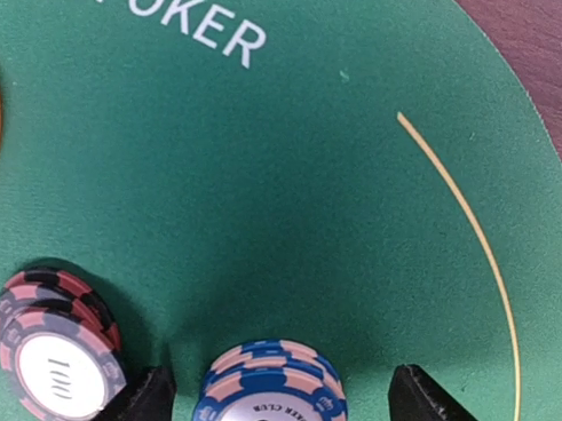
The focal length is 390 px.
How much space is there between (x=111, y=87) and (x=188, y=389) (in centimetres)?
8.4

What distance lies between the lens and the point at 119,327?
0.096 metres

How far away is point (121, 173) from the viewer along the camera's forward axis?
3.58 inches

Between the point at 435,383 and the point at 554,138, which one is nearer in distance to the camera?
the point at 435,383

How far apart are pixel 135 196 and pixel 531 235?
0.378ft

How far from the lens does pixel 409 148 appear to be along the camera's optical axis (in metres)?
0.096

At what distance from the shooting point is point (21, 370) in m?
0.085

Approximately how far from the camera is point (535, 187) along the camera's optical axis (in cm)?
10.2

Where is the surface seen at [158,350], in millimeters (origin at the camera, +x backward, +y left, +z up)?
(-98, 33, -39)

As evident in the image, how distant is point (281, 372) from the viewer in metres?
0.088

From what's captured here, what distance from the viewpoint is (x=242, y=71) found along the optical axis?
9.0cm

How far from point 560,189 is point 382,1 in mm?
81

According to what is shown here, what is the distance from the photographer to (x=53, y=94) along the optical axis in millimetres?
87

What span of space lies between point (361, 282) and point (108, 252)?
0.217 ft

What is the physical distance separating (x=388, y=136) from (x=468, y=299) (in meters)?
0.054

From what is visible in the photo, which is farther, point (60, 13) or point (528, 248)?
point (528, 248)

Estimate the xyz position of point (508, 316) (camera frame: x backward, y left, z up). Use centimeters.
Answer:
(-10.7, -7.2, -3.5)

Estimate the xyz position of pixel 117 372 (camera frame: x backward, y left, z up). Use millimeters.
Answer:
(-87, 41, -42)

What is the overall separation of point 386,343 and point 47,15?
13.2cm

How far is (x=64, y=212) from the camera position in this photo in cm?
9.1
